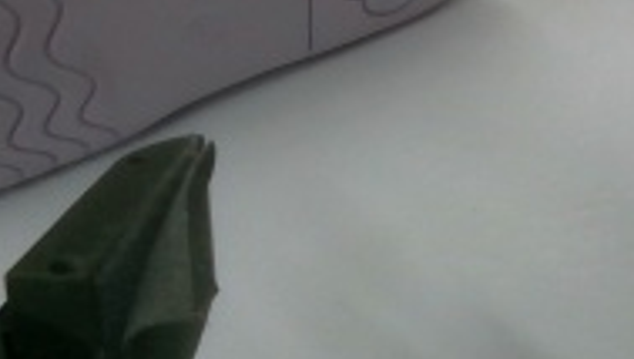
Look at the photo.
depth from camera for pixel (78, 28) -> ~5.7 in
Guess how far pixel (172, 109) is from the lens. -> ~7.0 in
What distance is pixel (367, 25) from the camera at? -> ~7.2 in
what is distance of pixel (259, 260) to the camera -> ~6.2 in
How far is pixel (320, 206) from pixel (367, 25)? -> ~2.0 in
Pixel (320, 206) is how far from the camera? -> ~6.4 in
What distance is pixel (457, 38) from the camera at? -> ~7.4 in
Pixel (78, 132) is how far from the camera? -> ~6.6 in
